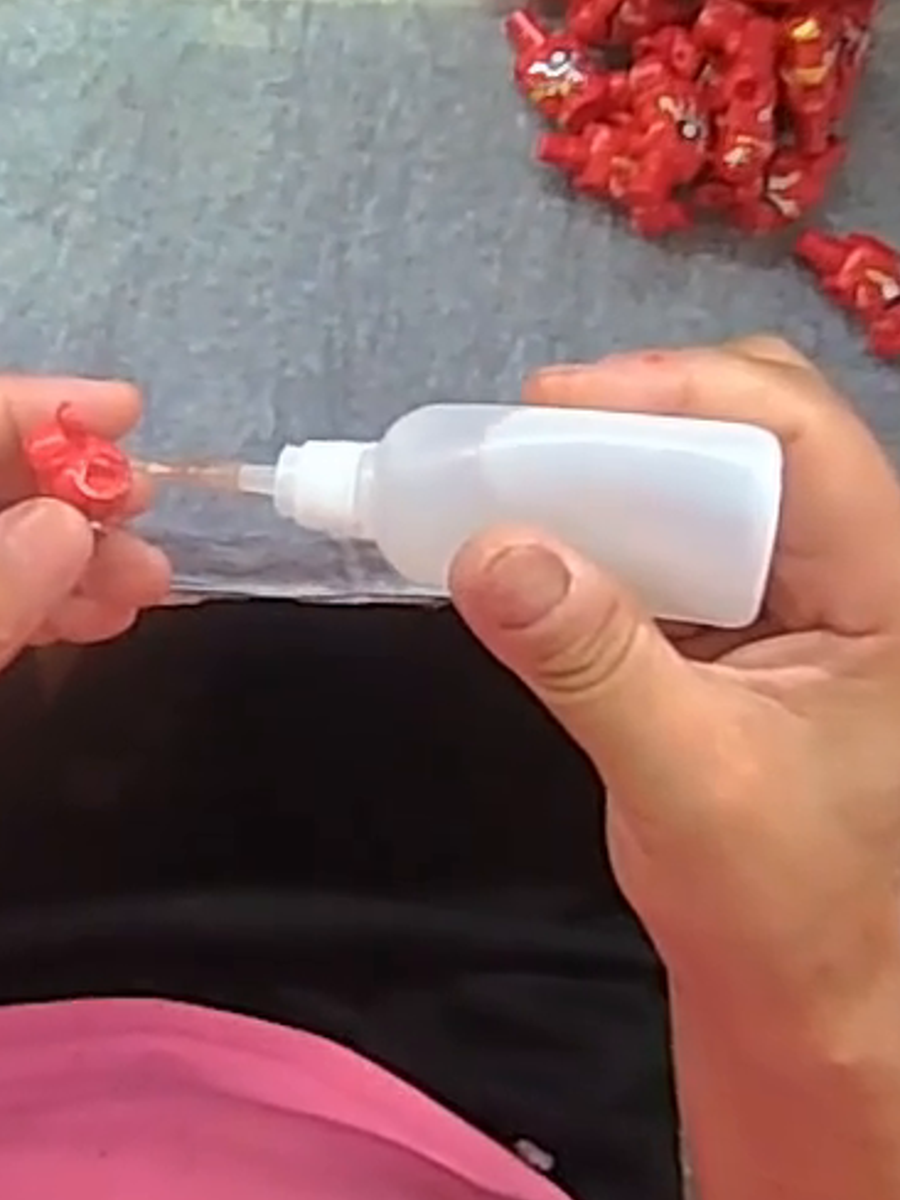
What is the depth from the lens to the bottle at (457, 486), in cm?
24.1
